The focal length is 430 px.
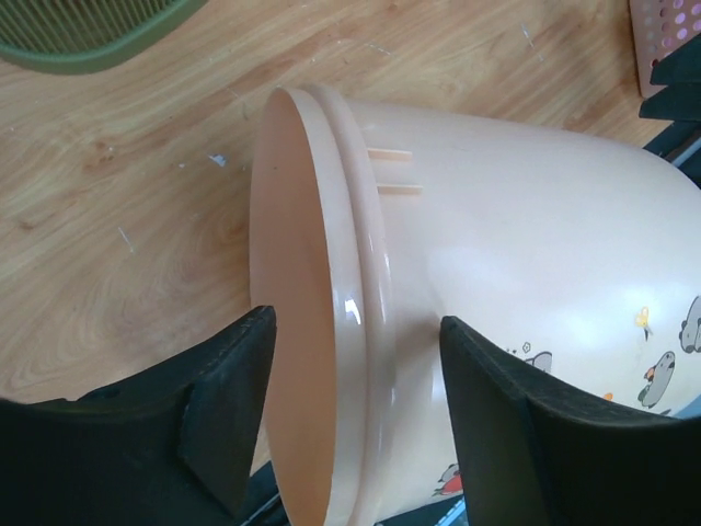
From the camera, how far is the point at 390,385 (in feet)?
0.44

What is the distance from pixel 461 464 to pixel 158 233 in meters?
0.29

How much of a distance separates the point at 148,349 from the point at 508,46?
1.425 ft

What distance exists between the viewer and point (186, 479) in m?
0.08

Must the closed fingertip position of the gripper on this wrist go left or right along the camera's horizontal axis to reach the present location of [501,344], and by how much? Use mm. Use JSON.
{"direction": "right", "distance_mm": 51}

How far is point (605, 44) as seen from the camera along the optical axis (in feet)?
1.51

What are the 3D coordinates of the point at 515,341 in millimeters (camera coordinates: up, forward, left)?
(-26, 149, -55)

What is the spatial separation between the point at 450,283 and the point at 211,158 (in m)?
0.27

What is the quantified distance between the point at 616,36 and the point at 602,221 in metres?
0.42

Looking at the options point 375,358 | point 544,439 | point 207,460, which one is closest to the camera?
point 544,439

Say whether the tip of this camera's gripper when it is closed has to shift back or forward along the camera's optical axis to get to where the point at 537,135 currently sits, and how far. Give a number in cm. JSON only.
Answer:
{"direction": "forward", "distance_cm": 4.4}

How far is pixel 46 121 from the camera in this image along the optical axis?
308 millimetres

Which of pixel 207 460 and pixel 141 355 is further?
pixel 141 355

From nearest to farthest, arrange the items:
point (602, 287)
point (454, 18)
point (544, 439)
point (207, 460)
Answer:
point (544, 439)
point (207, 460)
point (602, 287)
point (454, 18)

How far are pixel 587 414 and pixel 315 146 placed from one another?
0.361ft

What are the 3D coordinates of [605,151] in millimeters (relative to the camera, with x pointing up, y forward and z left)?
(55, 201, -117)

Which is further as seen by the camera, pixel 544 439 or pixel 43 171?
pixel 43 171

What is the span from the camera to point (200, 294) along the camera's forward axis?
0.34 meters

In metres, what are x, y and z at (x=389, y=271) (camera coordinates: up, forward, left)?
(-0.001, 0.132, -0.010)

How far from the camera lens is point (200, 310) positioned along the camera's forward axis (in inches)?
13.44

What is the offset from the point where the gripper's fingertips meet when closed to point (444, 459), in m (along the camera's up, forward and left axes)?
(-0.054, 0.010, -0.033)

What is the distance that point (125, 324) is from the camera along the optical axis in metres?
0.33

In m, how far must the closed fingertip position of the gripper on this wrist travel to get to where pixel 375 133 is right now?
0.07

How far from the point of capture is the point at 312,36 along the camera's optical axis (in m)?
0.37

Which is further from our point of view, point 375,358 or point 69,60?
point 69,60

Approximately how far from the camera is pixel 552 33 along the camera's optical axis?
1.446 feet

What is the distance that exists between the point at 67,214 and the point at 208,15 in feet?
0.62
